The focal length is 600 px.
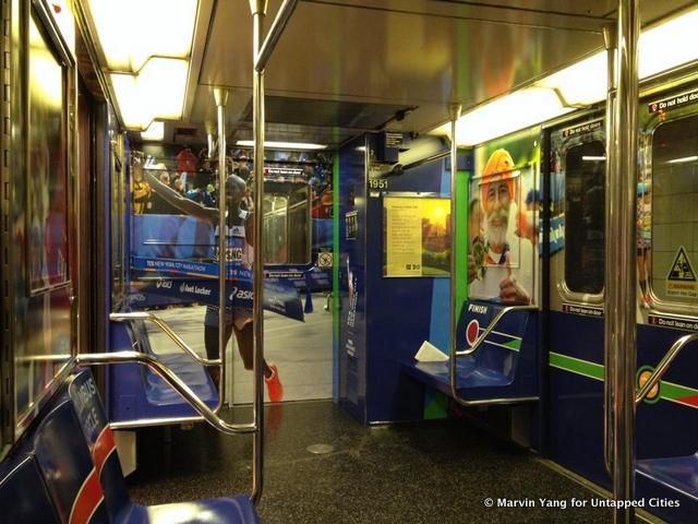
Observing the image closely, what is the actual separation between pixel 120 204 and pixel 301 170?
1.63 metres

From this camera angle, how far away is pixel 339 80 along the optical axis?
9.80ft

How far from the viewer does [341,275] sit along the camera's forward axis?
16.2 ft

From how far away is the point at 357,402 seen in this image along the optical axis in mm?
4555

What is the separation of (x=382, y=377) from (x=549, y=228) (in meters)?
1.64

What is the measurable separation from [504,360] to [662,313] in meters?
1.37

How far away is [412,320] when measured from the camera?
4.45 m

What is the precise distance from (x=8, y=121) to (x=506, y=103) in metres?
2.87

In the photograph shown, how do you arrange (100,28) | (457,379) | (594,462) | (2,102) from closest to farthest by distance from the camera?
(2,102), (100,28), (594,462), (457,379)

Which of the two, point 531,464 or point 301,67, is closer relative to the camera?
point 301,67

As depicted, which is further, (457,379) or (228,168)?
(228,168)

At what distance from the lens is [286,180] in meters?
5.03

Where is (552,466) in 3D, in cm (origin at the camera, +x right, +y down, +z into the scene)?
(122, 123, 359)

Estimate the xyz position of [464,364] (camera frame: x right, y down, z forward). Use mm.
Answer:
(833, 739, 4320)

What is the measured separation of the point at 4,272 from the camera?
3.65ft

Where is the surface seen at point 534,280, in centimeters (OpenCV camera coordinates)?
(118, 11, 378)

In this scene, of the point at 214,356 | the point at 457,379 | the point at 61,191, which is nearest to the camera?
the point at 61,191

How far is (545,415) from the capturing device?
370 centimetres

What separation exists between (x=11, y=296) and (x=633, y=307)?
115cm

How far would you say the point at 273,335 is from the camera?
16.5ft

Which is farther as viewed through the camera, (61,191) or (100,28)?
(100,28)

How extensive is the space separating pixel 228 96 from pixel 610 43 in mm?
1991

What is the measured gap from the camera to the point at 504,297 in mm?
4129
